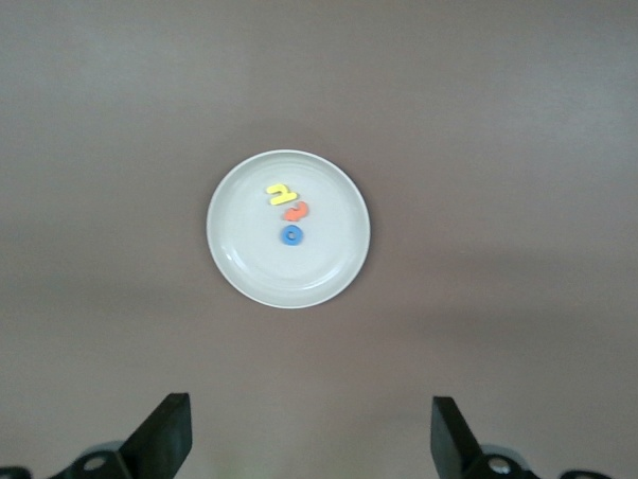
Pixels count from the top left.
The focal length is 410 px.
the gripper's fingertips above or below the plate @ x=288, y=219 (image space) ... Below.
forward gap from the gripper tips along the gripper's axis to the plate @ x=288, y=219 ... 36.2 centimetres.
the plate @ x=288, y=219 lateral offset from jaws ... Left: 5.2 centimetres.
